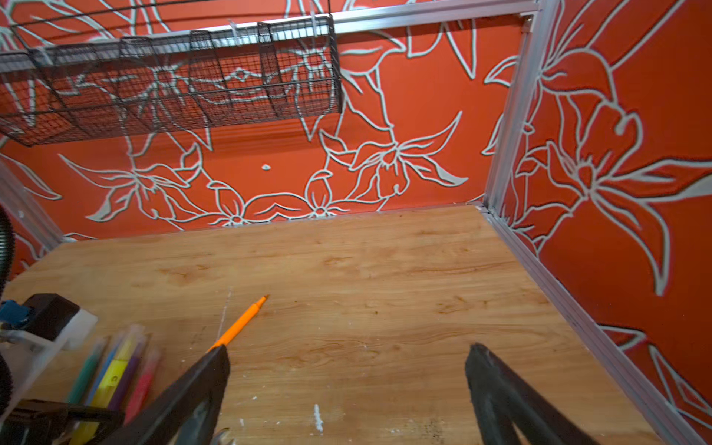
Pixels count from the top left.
depth of the point at 414,426
A) 14 cm
B) 29 cm
C) 7 cm

B) 29 cm

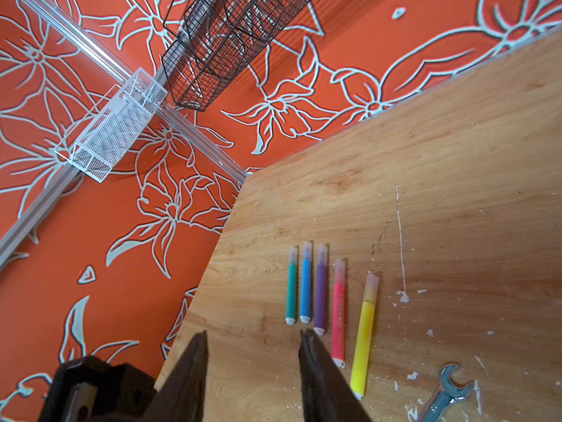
depth of the point at 330,194
A) 54 cm
B) 80 cm
C) 120 cm

A) 54 cm

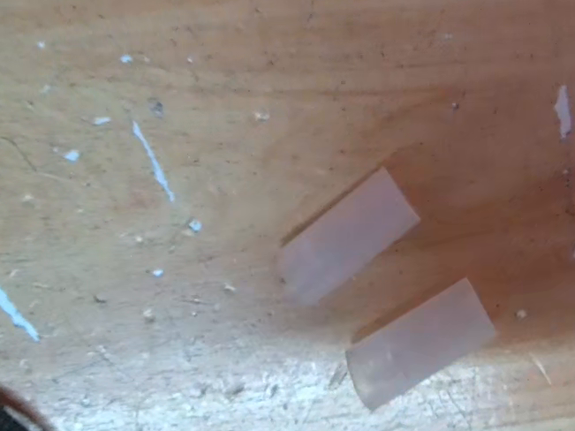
depth of the point at 382,314
A) 23 cm
B) 15 cm

B) 15 cm

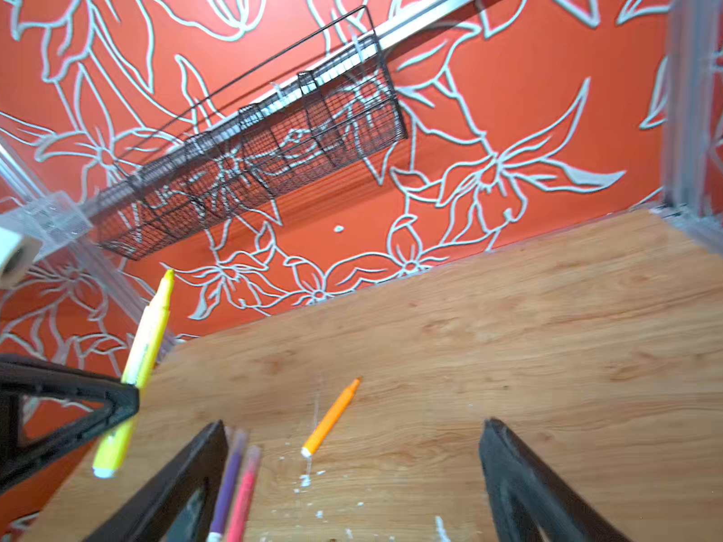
depth of the point at 497,337
A) 83 cm
B) 160 cm
C) 43 cm
D) 307 cm

C) 43 cm

